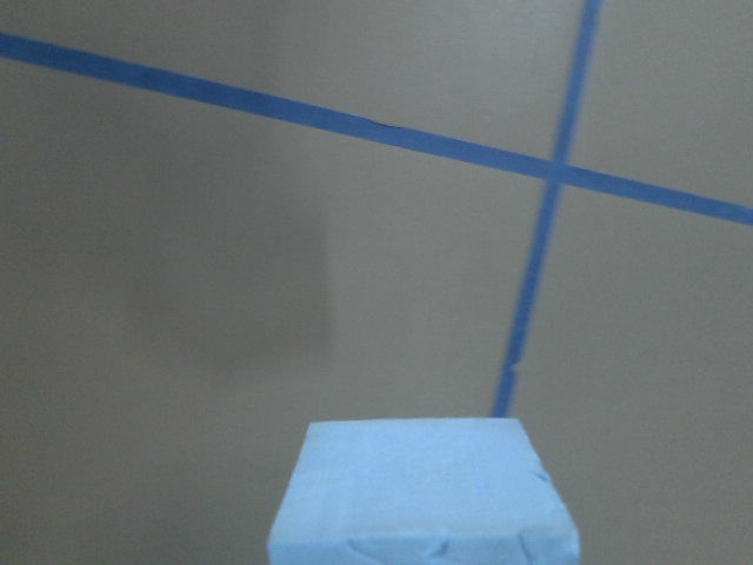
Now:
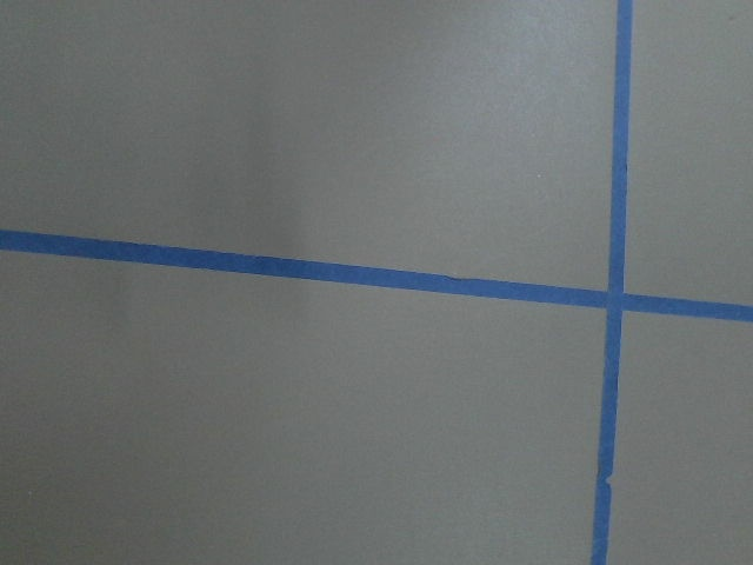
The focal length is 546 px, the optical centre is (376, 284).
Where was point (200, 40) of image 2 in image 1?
out of view
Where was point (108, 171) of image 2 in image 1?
out of view
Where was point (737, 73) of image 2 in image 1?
out of view
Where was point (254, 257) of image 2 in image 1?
[192, 77]
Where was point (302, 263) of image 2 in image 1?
[249, 92]
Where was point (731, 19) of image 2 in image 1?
out of view
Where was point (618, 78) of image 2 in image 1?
out of view
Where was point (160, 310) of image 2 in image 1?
[75, 126]
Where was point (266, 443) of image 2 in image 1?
[193, 292]
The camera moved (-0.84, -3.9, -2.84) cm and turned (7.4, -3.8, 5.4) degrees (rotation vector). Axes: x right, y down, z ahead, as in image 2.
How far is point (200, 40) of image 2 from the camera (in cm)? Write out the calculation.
Match in image 1: out of view, so can't triangulate
Depth by eye ≈ 29.3 cm
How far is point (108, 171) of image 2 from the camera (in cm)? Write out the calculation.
Match in image 1: out of view, so can't triangulate
Depth by eye ≈ 28.4 cm
